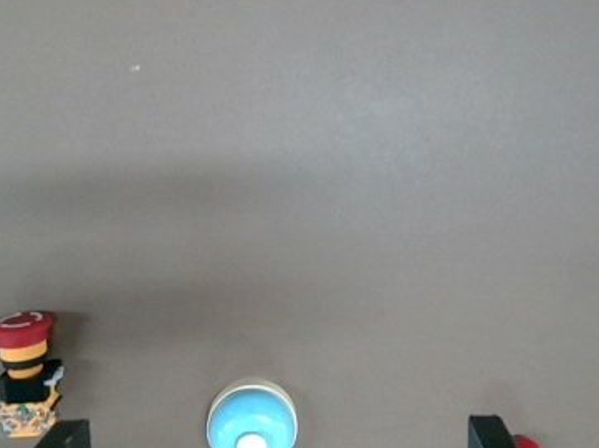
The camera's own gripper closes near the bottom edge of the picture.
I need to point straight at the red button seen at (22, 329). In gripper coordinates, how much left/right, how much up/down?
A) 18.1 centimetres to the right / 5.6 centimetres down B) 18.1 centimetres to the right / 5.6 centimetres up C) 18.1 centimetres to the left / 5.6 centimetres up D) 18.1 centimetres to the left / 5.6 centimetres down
D) 18.1 centimetres to the left / 5.6 centimetres down
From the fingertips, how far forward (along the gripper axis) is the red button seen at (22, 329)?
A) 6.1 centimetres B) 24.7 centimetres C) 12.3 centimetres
B) 24.7 centimetres
